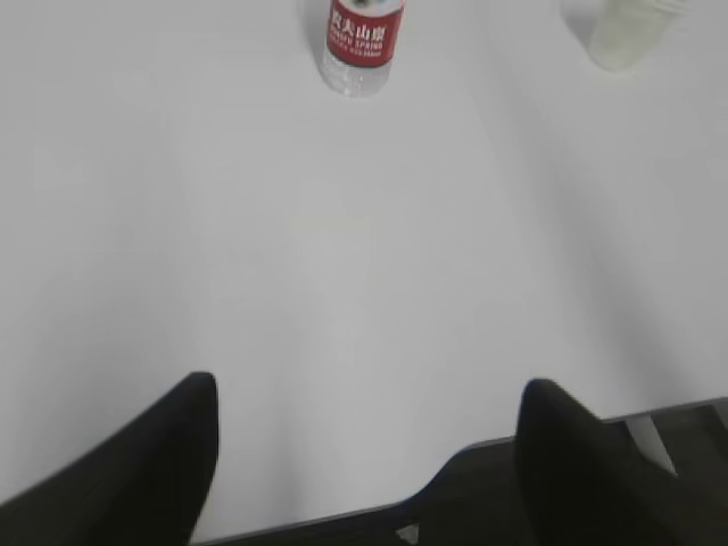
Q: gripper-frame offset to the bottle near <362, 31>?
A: The hand-frame displacement from the fingertips to the bottle near <362, 31> is 0.6 cm to the left, 7.8 cm up and 38.5 cm forward.
